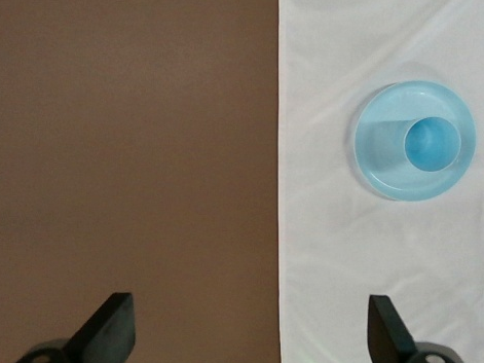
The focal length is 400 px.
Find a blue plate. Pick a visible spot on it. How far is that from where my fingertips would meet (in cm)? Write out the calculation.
Where the fingertips would meet: at (250, 317), depth ≈ 16.4 cm
Blue plate: at (412, 100), depth ≈ 60.6 cm
Forward = object depth - fingertip depth = 60.6 - 16.4 = 44.2 cm
Right of the fingertips ≈ 21.9 cm
Down from the fingertips ≈ -16.4 cm
Distance = √(forward² + right² + down²) = √(44.2² + 21.9² + (-16.4)²) = 52.0 cm
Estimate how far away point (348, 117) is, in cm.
61.4
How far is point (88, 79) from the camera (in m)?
0.616
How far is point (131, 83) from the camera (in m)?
0.616
